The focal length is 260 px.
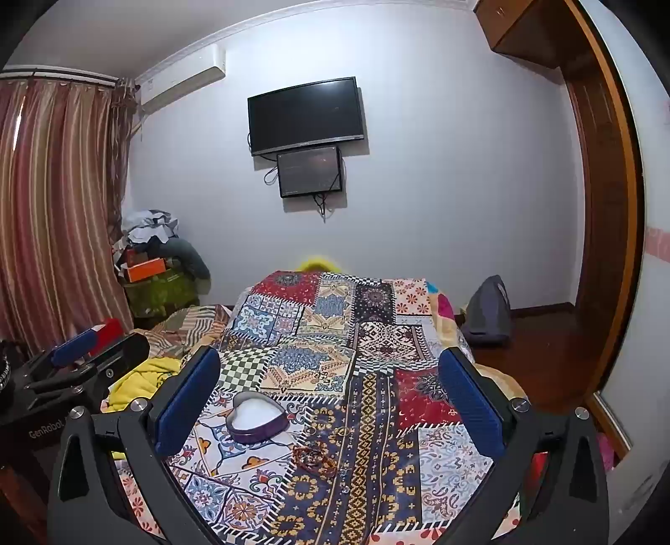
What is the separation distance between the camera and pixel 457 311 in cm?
165.8

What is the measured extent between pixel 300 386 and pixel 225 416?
0.15m

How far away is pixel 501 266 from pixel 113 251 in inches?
116.10

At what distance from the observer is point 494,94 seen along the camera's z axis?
45.34 inches

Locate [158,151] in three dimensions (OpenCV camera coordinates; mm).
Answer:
(-1431, -1071, 1665)

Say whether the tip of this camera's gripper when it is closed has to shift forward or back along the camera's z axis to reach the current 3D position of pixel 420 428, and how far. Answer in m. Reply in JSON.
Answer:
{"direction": "forward", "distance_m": 0.172}

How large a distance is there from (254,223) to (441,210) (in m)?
1.25

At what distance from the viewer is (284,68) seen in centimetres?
134.9

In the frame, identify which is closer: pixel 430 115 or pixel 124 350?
pixel 124 350

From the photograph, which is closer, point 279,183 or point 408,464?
point 408,464

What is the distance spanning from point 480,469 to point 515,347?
147.8 cm

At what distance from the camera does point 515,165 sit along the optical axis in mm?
1279

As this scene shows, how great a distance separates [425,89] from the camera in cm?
125.3

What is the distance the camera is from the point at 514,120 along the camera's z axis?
1.17 metres

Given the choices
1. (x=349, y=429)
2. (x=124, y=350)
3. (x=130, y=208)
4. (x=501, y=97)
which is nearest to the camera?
(x=124, y=350)

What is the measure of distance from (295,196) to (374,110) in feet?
2.48

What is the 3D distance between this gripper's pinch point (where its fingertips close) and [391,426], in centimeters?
30.5

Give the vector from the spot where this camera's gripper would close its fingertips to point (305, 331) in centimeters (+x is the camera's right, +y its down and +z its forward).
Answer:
(-6.9, 13.5, 67.8)

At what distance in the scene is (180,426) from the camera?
7.0cm

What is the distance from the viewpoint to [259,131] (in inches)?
57.18

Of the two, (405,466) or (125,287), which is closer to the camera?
(405,466)

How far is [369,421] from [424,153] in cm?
152.8

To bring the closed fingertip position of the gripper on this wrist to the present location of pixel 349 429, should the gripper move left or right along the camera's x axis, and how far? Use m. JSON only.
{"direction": "right", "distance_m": 0.035}

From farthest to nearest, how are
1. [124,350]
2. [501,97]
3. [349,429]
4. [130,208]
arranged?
[130,208], [501,97], [349,429], [124,350]

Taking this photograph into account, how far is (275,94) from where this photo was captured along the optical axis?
136.2 centimetres

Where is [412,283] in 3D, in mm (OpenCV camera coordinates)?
(330, 23, 958)

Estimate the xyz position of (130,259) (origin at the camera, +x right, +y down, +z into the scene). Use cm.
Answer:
(-141.2, -12.5, 146.2)
